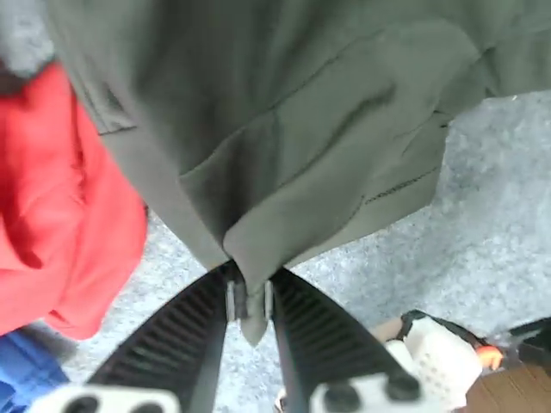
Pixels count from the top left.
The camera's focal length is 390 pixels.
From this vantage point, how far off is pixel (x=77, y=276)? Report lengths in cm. 16.1cm
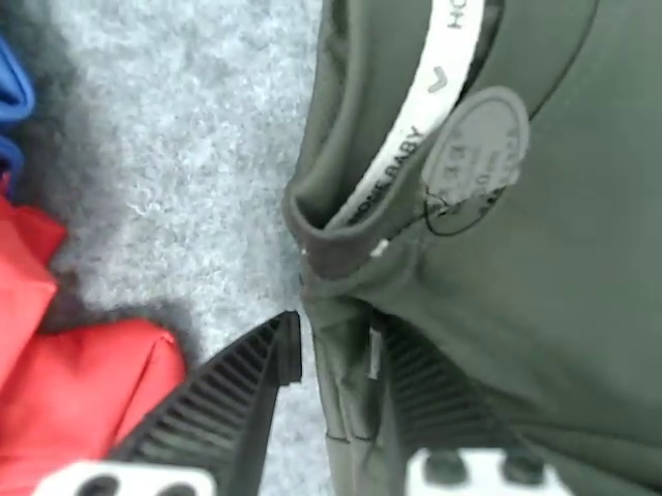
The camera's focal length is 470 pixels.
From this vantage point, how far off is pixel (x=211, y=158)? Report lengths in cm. 11.0cm
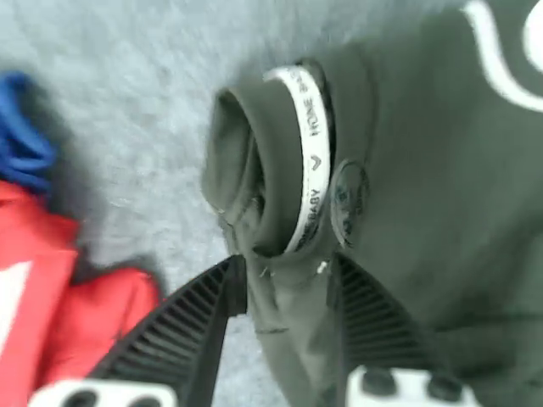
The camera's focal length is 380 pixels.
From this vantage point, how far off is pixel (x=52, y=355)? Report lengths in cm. 17.6cm
